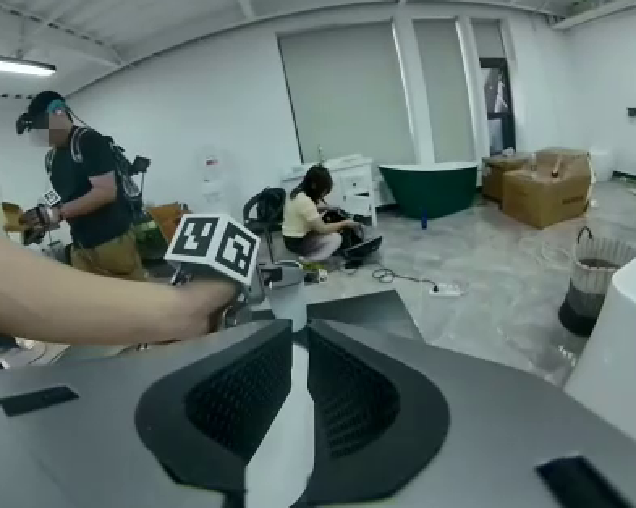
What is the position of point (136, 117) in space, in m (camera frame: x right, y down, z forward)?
(-2.451, -1.719, 2.449)

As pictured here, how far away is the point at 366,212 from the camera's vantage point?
2.77m

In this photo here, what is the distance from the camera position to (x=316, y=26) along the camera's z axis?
2.18 meters

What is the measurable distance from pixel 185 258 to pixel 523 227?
2.85 m

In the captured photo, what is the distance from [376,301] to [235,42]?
3295 millimetres

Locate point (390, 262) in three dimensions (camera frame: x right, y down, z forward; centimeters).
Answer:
(62.4, 8.8, 210.3)

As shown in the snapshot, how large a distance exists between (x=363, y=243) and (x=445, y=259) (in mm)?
716

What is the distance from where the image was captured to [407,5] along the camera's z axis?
6.830 feet

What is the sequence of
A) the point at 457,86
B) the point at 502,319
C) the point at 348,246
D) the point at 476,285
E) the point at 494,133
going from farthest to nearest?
the point at 494,133 > the point at 457,86 > the point at 348,246 > the point at 476,285 > the point at 502,319

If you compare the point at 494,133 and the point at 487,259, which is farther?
the point at 494,133

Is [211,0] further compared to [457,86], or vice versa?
[457,86]

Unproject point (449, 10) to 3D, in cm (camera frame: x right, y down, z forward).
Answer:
(191.3, -320.7, 210.8)

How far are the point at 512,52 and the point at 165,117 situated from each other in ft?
17.05

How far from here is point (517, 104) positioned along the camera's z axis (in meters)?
2.78

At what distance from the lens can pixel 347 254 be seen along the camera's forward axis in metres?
2.24

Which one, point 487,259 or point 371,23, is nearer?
point 487,259

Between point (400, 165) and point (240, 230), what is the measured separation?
315.9 cm

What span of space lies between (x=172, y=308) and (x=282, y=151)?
290.8cm

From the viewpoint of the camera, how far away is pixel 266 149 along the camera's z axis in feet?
9.16

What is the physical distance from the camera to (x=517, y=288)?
143.1 centimetres

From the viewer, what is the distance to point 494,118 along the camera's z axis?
10.050 ft

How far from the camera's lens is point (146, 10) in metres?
1.37

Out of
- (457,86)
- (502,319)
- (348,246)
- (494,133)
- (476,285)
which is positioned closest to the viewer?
(502,319)
